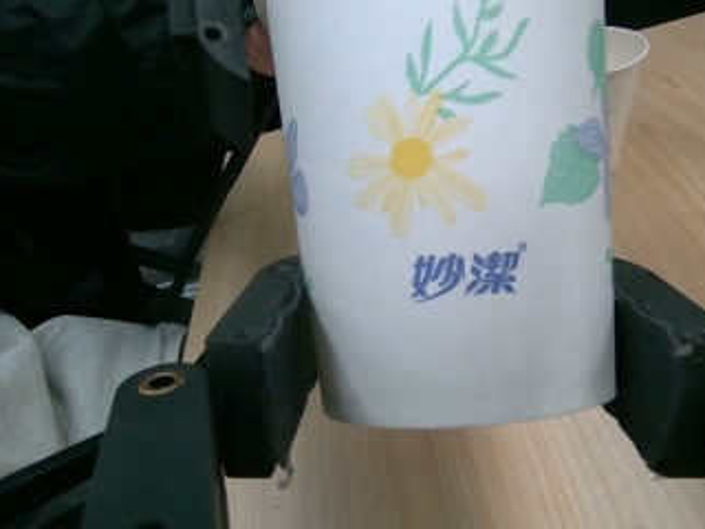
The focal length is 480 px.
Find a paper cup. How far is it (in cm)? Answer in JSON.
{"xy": [441, 93], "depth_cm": 6.8}
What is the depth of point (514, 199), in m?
0.070
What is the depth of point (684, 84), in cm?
39.5
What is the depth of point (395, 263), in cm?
7.2
